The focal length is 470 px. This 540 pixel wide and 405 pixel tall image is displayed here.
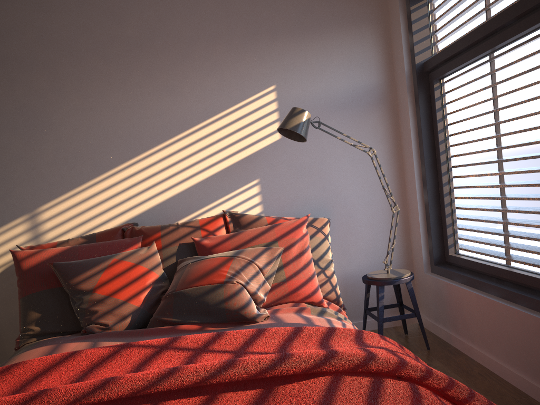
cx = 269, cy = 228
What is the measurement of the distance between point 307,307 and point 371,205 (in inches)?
47.9

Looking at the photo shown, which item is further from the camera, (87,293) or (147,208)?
(147,208)

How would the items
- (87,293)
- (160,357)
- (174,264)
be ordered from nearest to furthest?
(160,357) < (87,293) < (174,264)

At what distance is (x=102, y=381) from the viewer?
136 centimetres

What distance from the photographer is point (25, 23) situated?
3.11 m

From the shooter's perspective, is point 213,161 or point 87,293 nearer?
point 87,293

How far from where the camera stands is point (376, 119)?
3.40 meters

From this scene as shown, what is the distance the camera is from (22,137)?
3.16m

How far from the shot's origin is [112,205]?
3.25m

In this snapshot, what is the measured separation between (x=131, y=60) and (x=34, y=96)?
688mm

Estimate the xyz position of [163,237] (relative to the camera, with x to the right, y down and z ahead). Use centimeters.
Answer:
(-68, 6, 297)

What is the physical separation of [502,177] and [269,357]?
1834mm

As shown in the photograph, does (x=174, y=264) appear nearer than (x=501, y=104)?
No

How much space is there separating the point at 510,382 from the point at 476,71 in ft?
5.61

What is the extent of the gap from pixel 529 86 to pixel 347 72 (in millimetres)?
1380

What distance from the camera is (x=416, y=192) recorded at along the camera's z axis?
3.28 meters

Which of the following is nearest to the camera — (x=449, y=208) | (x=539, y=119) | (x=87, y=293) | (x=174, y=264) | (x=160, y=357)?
(x=160, y=357)

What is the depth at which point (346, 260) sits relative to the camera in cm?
346

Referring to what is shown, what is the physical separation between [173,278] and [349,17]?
222cm

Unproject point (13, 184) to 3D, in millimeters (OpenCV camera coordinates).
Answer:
(-1740, -295, 3173)

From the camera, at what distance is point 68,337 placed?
2.30m

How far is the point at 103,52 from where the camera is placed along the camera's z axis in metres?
3.17

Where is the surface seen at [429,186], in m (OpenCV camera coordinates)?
(1.10, -0.28, 3.22)
